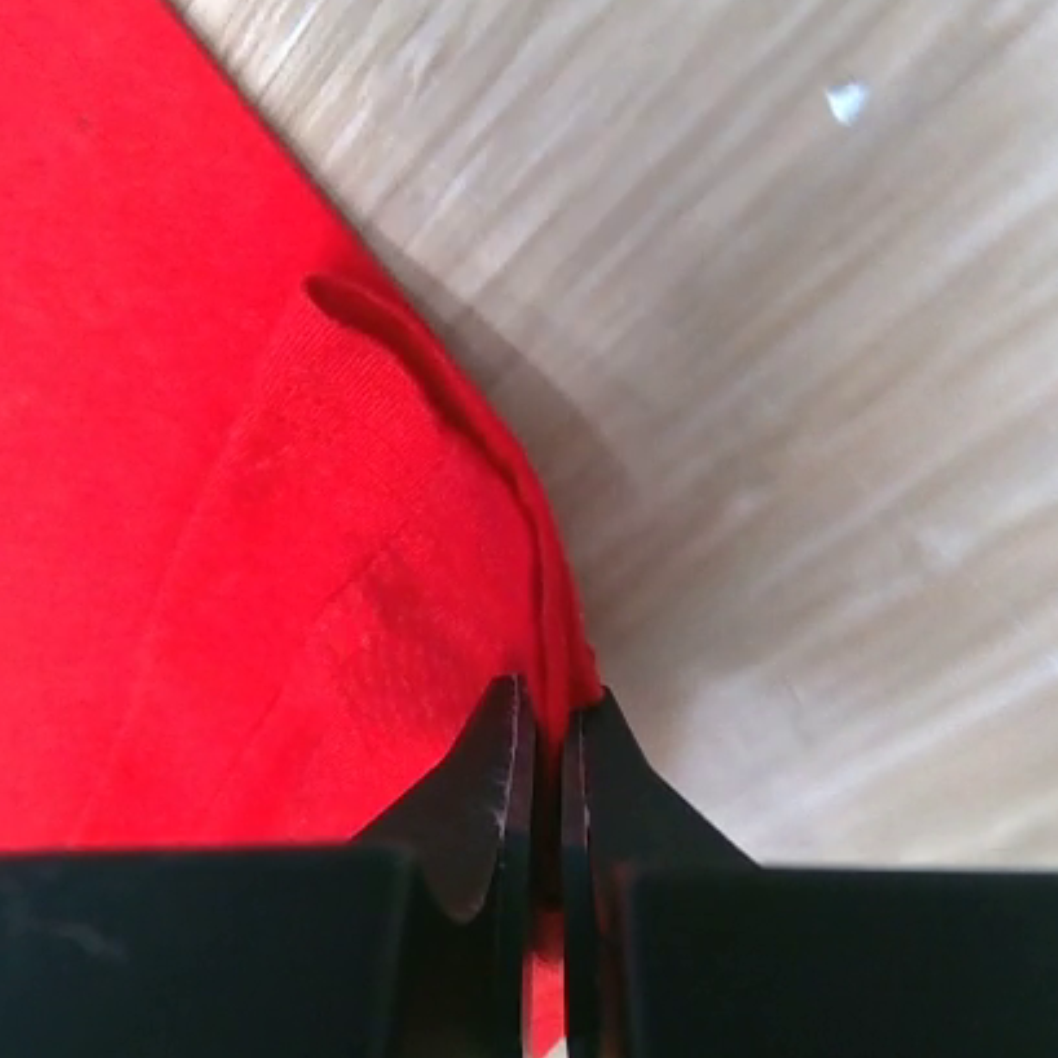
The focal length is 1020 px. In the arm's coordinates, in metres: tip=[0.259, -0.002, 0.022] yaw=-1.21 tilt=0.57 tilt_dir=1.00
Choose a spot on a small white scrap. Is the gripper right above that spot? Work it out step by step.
Small white scrap: at (847, 97)
Spot straight below the gripper: (579, 669)
Error right in the picture ≈ 0.032 m
Error up in the picture ≈ 0.081 m
Picture right, in the arm's axes = (cos(yaw), sin(yaw)) = (cos(-1.21), sin(-1.21)) = (0.353, -0.936)
Picture up, in the arm's axes = (-sin(yaw), cos(yaw)) = (0.936, 0.353)
Move = error right × picture right + error up × picture up = 0.032 × (0.353, -0.936) + 0.081 × (0.936, 0.353) = (0.087, -0.001) m
Goal = tip + move = (0.259, -0.002) + (0.087, -0.001) = (0.346, -0.003) m
Distance to move = √(0.087² + (-0.001)²) = 0.087 m
Lined up (within 0.02 m)? 0.087 ≥ 0.02, so no
